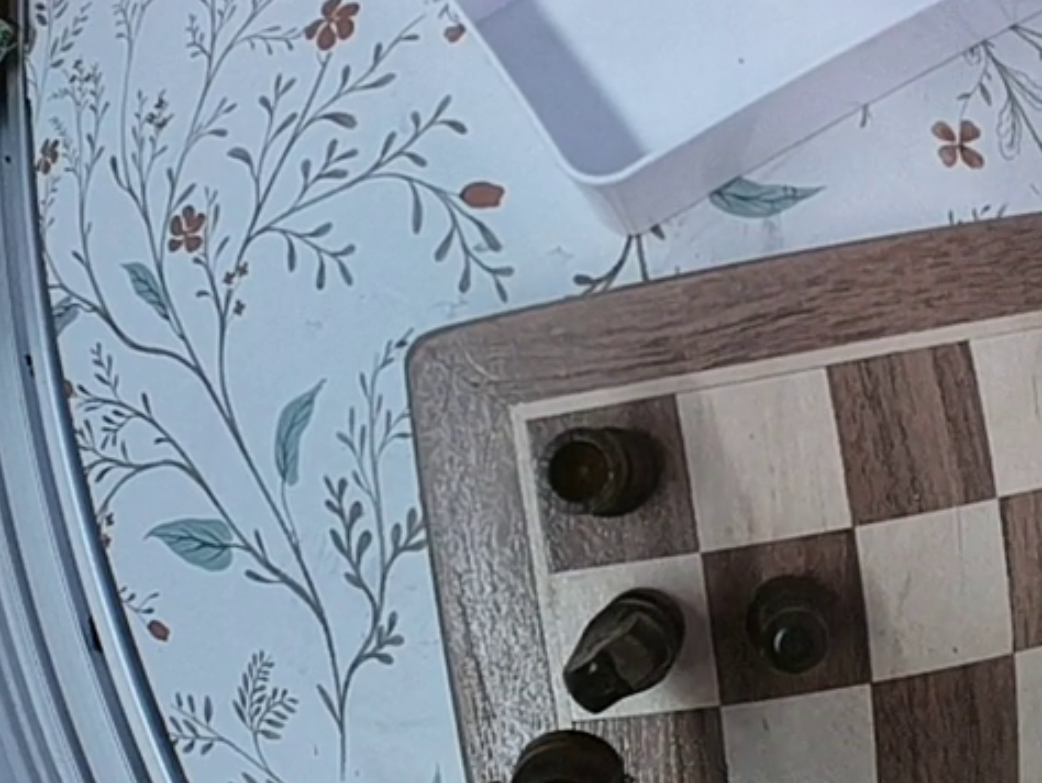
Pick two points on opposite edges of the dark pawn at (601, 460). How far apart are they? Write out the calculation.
Actual span ≈ 1.3 cm
Endpoints: (601, 429), (601, 515)
Apparent span = 515 − 429 = 86 px
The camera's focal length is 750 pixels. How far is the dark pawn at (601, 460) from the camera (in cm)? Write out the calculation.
Depth = focal length × actual span ÷ apparent span = 750 × 1.3 ÷ 86 = 11.3 cm
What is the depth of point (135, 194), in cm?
21.2
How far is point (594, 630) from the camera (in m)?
0.125
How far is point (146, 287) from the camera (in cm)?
20.7
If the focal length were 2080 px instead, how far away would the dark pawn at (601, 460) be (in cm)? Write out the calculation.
Depth = focal length × actual span ÷ apparent span = 2080 × 1.3 ÷ 86 = 31.4 cm
